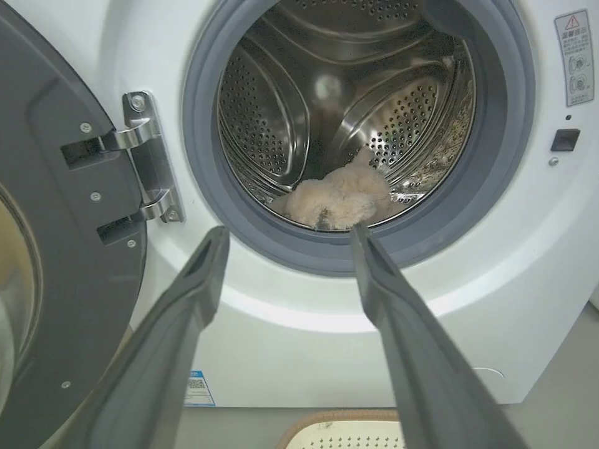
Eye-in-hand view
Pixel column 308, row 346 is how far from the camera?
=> about 17.2 in
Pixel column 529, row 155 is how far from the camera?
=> about 12.0 in
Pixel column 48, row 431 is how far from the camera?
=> about 11.4 in
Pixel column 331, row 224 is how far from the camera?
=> about 17.4 in
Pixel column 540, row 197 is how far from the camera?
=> about 12.8 in
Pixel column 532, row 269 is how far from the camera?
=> about 13.9 in
